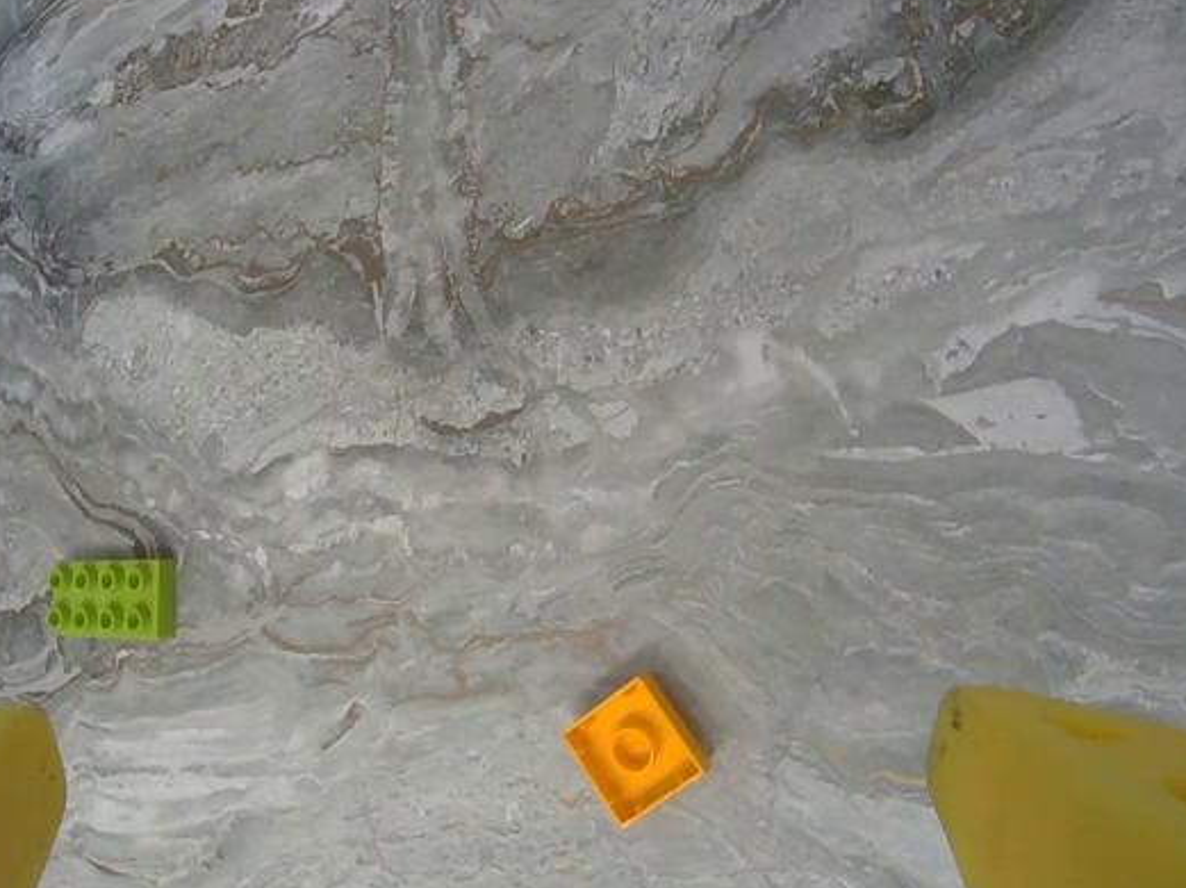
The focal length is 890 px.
Depth estimate for the green brick at pixel column 105, row 599, please.
36.6 centimetres
Depth estimate for the orange square brick at pixel column 636, row 752, please.
26.0 centimetres
Before I do anything, I need to know how wide the green brick at pixel column 105, row 599 is.
3.1 centimetres
